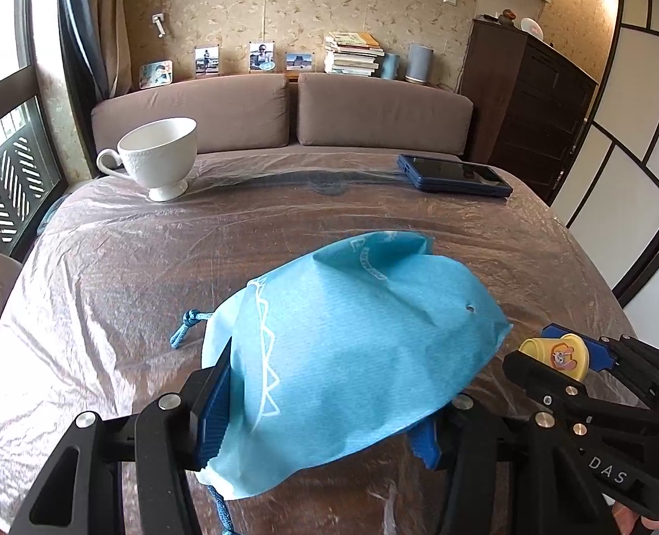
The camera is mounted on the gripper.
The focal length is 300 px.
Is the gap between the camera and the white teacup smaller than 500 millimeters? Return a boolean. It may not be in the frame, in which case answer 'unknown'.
true
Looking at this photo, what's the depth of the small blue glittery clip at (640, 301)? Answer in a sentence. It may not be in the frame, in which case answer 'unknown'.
unknown
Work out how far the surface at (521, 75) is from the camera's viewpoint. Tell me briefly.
Somewhere near 1048 millimeters.
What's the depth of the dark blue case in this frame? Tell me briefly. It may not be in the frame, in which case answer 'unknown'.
Approximately 333 millimeters.
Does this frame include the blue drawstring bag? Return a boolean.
true
